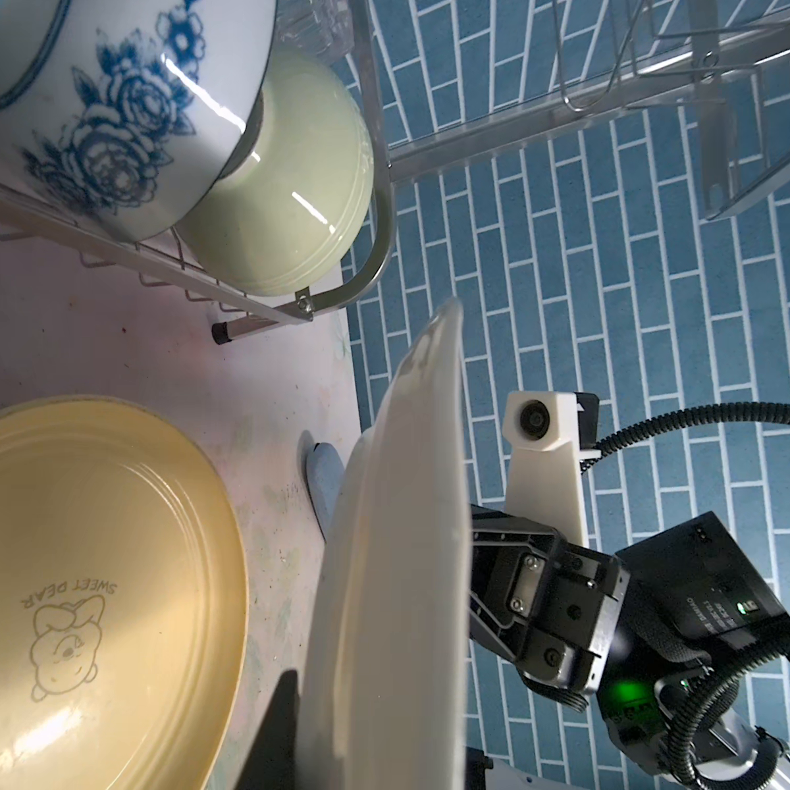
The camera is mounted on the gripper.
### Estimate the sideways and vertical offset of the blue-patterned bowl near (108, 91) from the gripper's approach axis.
It's 5.4 cm left and 10.9 cm up.

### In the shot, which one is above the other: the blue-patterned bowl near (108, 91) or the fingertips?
In the shot, the blue-patterned bowl near (108, 91) is above the fingertips.

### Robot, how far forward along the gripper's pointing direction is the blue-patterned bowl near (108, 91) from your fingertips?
The blue-patterned bowl near (108, 91): 7.5 cm.

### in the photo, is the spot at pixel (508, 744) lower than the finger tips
Yes.

